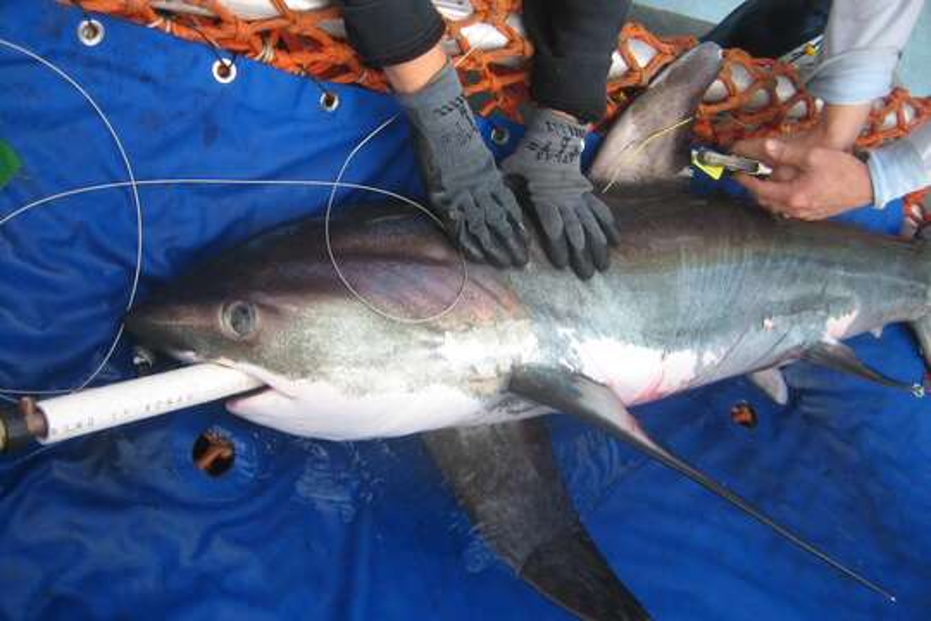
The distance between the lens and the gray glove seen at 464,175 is 119.4 cm.
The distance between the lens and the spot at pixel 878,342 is 167.7 cm.
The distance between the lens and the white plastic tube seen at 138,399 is 99.7 cm.
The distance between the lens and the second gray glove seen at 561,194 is 123.9 cm.
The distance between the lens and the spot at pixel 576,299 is 122.8 cm.
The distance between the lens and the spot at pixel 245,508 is 117.9 cm.
